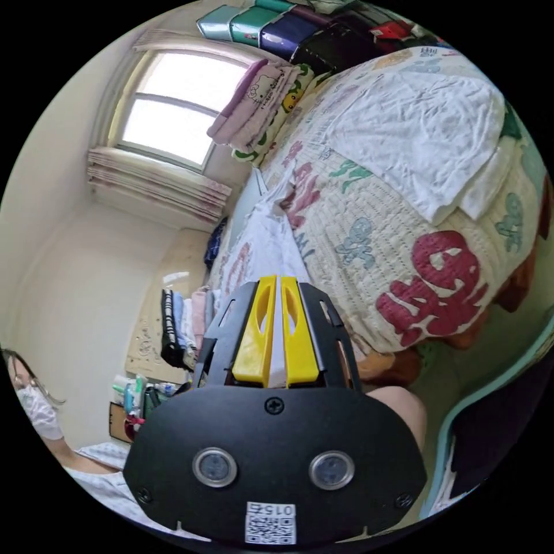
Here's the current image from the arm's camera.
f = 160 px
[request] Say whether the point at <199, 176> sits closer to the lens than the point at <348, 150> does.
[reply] nope
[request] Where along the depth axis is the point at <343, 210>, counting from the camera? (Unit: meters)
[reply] About 0.47 m.
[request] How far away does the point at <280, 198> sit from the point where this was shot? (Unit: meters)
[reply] Looks like 0.88 m.
